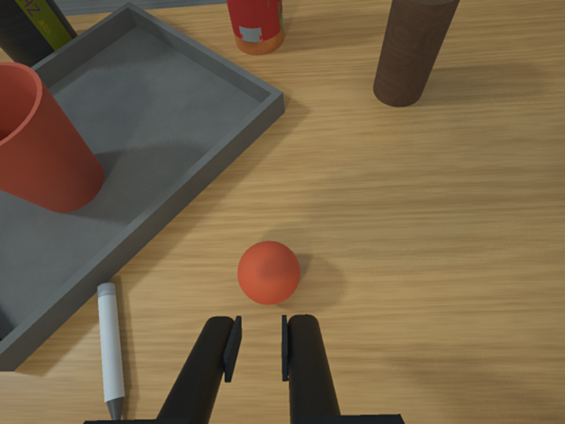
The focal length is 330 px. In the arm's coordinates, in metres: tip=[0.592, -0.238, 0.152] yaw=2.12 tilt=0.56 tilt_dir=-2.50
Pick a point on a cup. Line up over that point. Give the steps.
Cup: at (42, 146)
Going straight down, the gripper lands at: (278, 341)
Gap right in the image ≈ -0.136 m
Gap up in the image ≈ 0.108 m
Image right, in the arm's axes = (cos(yaw), sin(yaw)) = (cos(2.12), sin(2.12)) = (-0.522, 0.853)
Image up, in the arm's axes = (-sin(yaw), cos(yaw)) = (-0.853, -0.522)
Move = gap right × image right + gap up × image up = -0.136 × (-0.522, 0.853) + 0.108 × (-0.853, -0.522) = (-0.021, -0.172) m
Target = tip + move = (0.592, -0.238) + (-0.021, -0.172) = (0.571, -0.410) m
Distance to move = √((-0.021)² + (-0.172)²) = 0.173 m
Already lined up (within 0.02 m)? 0.173 ≥ 0.02, so no
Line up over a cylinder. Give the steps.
Cylinder: at (410, 49)
Going straight down, the gripper lands at: (278, 341)
Gap right in the image ≈ 0.101 m
Gap up in the image ≈ 0.187 m
Image right, in the arm's axes = (cos(yaw), sin(yaw)) = (cos(2.12), sin(2.12)) = (-0.522, 0.853)
Image up, in the arm's axes = (-sin(yaw), cos(yaw)) = (-0.853, -0.522)
Move = gap right × image right + gap up × image up = 0.101 × (-0.522, 0.853) + 0.187 × (-0.853, -0.522) = (-0.212, -0.011) m
Target = tip + move = (0.592, -0.238) + (-0.212, -0.011) = (0.380, -0.249) m
Distance to move = √((-0.212)² + (-0.011)²) = 0.212 m
Already lined up (within 0.02 m)? 0.212 ≥ 0.02, so no
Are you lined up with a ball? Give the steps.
Ball: at (268, 272)
Going straight down, the gripper lands at: (278, 341)
Gap right in the image ≈ -0.002 m
Gap up in the image ≈ 0.034 m
Image right, in the arm's axes = (cos(yaw), sin(yaw)) = (cos(2.12), sin(2.12)) = (-0.522, 0.853)
Image up, in the arm's axes = (-sin(yaw), cos(yaw)) = (-0.853, -0.522)
Move = gap right × image right + gap up × image up = -0.002 × (-0.522, 0.853) + 0.034 × (-0.853, -0.522) = (-0.028, -0.019) m
Target = tip + move = (0.592, -0.238) + (-0.028, -0.019) = (0.564, -0.257) m
Distance to move = √((-0.028)² + (-0.019)²) = 0.034 m
Lined up (within 0.02 m)? 0.034 ≥ 0.02, so no
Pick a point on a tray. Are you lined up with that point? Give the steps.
Tray: at (140, 148)
Going straight down, the gripper lands at: (278, 341)
Gap right in the image ≈ -0.115 m
Gap up in the image ≈ 0.155 m
Image right, in the arm's axes = (cos(yaw), sin(yaw)) = (cos(2.12), sin(2.12)) = (-0.522, 0.853)
Image up, in the arm's axes = (-sin(yaw), cos(yaw)) = (-0.853, -0.522)
Move = gap right × image right + gap up × image up = -0.115 × (-0.522, 0.853) + 0.155 × (-0.853, -0.522) = (-0.072, -0.179) m
Target = tip + move = (0.592, -0.238) + (-0.072, -0.179) = (0.520, -0.417) m
Distance to move = √((-0.072)² + (-0.179)²) = 0.193 m
Lined up (within 0.02 m)? 0.193 ≥ 0.02, so no
